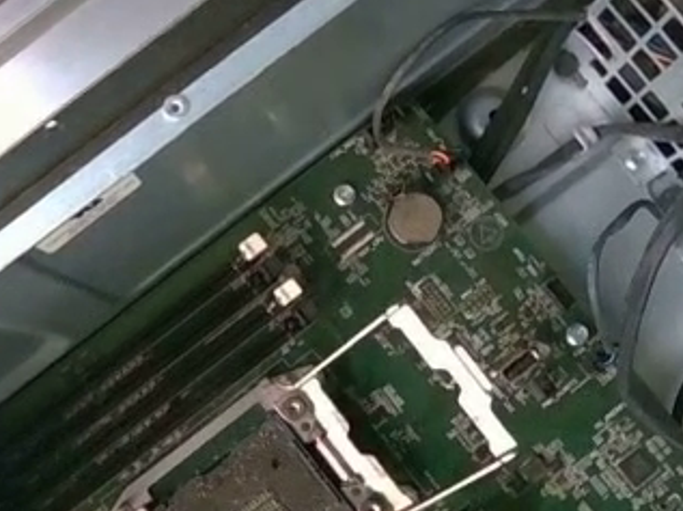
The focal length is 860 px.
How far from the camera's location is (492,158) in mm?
341

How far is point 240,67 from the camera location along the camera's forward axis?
17.7 cm

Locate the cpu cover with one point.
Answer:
[434, 387]

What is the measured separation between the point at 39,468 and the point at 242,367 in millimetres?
84

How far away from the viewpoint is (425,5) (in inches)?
10.36

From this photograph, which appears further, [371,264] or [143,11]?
[143,11]

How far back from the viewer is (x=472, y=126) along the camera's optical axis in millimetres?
348

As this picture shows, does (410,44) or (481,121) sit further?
(481,121)

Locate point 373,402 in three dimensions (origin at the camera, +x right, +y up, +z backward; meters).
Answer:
(0.012, -0.054, -0.315)

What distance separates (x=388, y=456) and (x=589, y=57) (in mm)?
170

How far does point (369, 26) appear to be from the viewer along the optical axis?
240 millimetres

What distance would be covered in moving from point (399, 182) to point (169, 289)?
9.6 cm

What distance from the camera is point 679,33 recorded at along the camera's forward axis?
0.28 meters

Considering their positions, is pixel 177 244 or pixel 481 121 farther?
pixel 481 121

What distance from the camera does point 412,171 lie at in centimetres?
32.9

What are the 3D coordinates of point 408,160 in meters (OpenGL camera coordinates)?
(0.025, 0.035, -0.329)

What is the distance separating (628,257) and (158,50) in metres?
0.23

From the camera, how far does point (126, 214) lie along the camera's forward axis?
23.2cm
